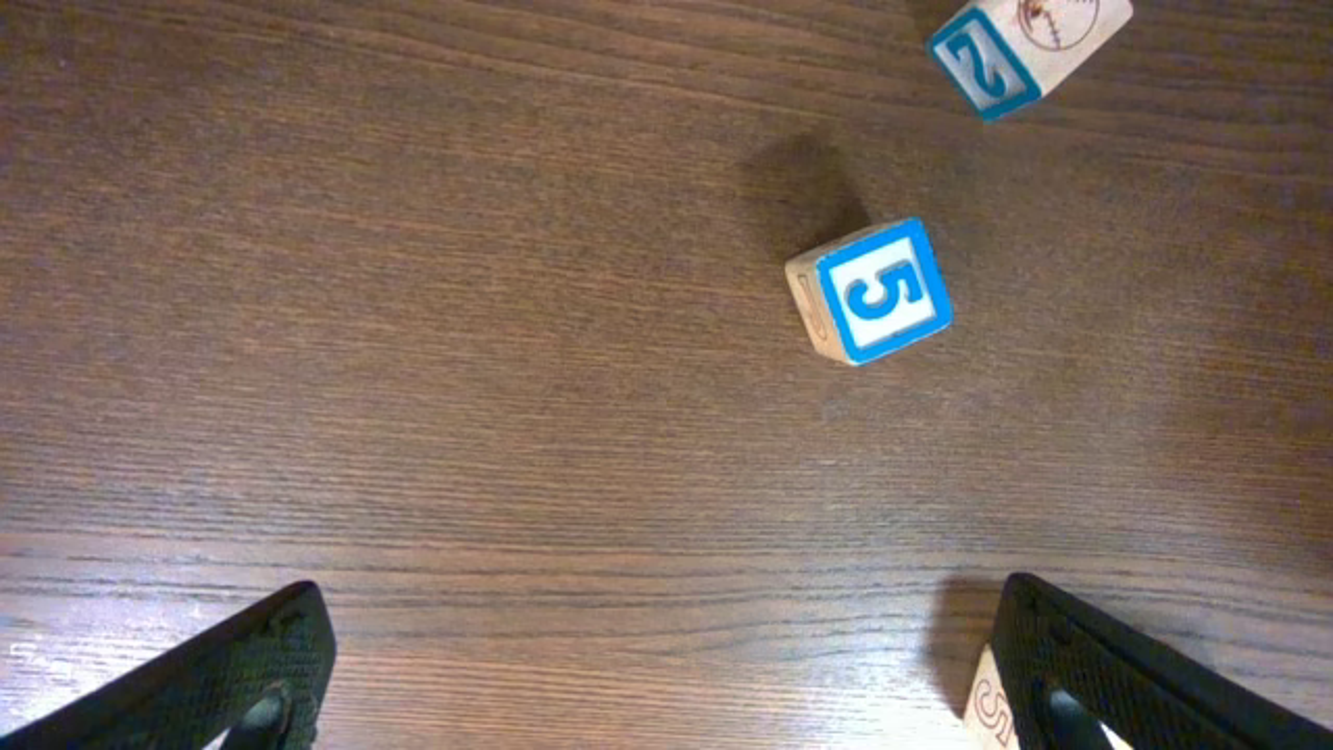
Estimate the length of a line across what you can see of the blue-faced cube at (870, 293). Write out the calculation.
Physical span ~ 3.2 cm
Endpoints: (849, 236), (892, 351)
Span in pixels = sqrt((892 - 849)**2 + (351 - 236)**2) = 123 px
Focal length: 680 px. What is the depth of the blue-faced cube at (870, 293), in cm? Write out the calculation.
Depth = focal length * physical span / span in pixels = 680 * 3.2 / 123 = 17.7 cm
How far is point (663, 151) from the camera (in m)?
0.20
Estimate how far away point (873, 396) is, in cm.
21.0
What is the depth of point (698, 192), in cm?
19.7
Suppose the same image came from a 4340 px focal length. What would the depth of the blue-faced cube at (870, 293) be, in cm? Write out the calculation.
Depth = focal length * physical span / span in pixels = 4340 * 3.2 / 123 = 112.9 cm
